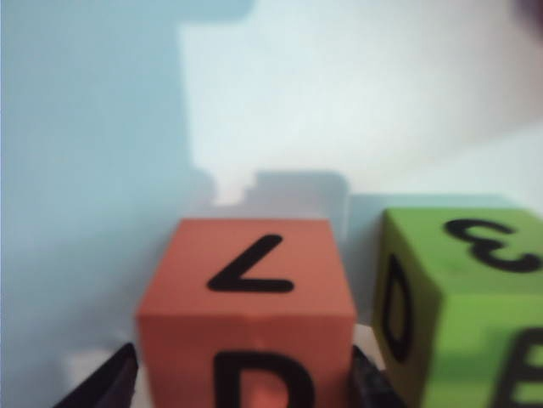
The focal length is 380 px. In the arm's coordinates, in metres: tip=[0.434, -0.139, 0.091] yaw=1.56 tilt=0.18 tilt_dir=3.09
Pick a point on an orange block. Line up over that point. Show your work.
Orange block: pixel (246, 309)
Spot straight below the gripper: (241, 359)
Error right in the image ≈ 0.002 m
Error up in the image ≈ 0.018 m
Image right, in the arm's axes = (cos(yaw), sin(yaw)) = (cos(1.56), sin(1.56)) = (0.011, 1.000)
Image up, in the arm's axes = (-sin(yaw), cos(yaw)) = (-1.000, 0.011)
Move = error right * image right + error up * image up = 0.002 * (0.011, 1.000) + 0.018 * (-1.000, 0.011) = (-0.018, 0.002) m
Target = tip + move = (0.434, -0.139) + (-0.018, 0.002) = (0.416, -0.137) m
Length of the move = sqrt((-0.018)^2 + 0.002^2) = 0.018 m
Lined up already (within 0.02 m)? 0.018 < 0.02, so yes
